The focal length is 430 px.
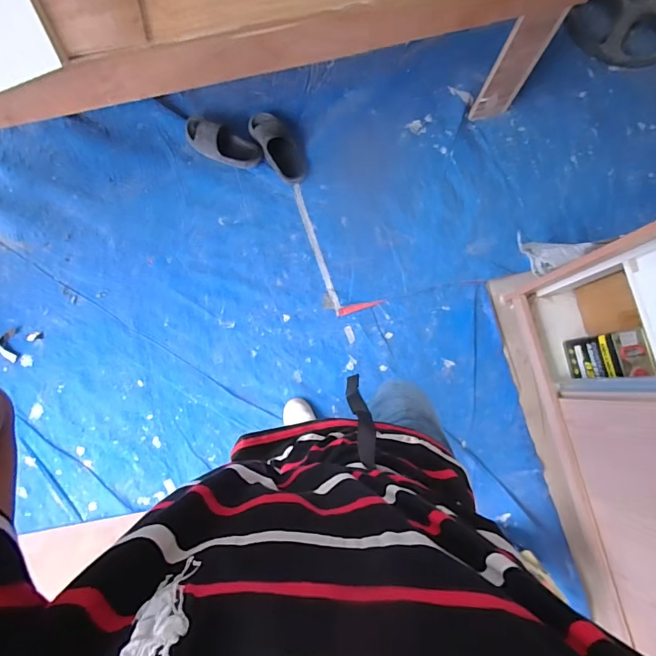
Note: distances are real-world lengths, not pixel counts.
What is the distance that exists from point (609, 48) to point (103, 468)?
2.443 meters

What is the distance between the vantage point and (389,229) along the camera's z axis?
5.001 ft

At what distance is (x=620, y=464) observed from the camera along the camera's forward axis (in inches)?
46.21

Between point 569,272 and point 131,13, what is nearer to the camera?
point 131,13

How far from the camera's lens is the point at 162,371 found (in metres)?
1.455

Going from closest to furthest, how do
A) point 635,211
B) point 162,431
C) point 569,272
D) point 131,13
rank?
point 131,13, point 569,272, point 162,431, point 635,211

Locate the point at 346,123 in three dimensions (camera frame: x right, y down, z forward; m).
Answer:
(0.067, -0.760, 1.599)

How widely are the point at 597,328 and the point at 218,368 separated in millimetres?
1240

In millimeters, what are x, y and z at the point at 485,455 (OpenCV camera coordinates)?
(524, 426, 1434)

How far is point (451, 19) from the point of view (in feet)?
3.297

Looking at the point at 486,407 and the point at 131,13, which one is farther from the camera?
the point at 486,407

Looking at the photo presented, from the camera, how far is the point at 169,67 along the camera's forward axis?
101.1 cm

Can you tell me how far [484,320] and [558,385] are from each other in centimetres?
31.2

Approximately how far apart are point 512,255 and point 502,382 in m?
0.463

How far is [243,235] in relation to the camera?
1.550 metres

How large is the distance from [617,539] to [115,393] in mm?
1613

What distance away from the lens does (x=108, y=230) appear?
1.551 metres

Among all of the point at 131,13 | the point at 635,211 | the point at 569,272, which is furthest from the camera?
the point at 635,211

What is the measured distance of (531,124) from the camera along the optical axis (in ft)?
5.385

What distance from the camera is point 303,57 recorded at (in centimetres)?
104.9

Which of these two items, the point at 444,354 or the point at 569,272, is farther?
the point at 444,354

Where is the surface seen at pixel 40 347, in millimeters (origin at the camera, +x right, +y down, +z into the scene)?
(-990, 67, 1483)

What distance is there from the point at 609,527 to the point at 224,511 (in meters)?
1.383
